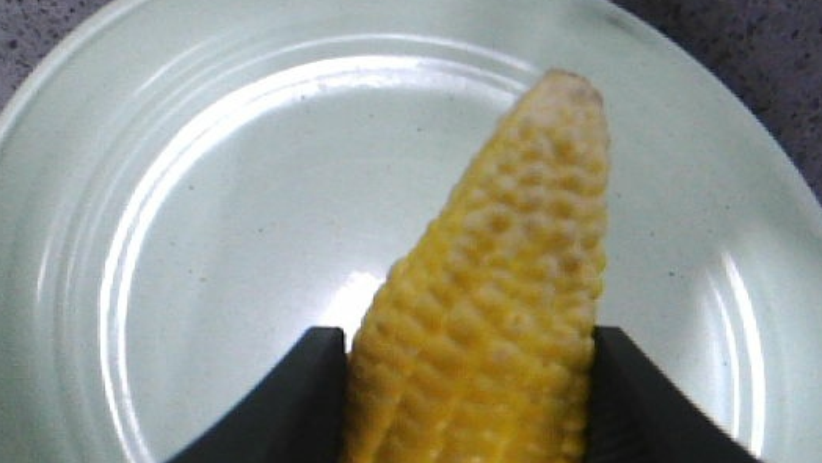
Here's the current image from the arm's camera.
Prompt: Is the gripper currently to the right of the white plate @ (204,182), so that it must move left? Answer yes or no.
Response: yes

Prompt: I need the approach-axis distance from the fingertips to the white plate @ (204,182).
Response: Roughly 5.5 centimeters ahead of the tips.

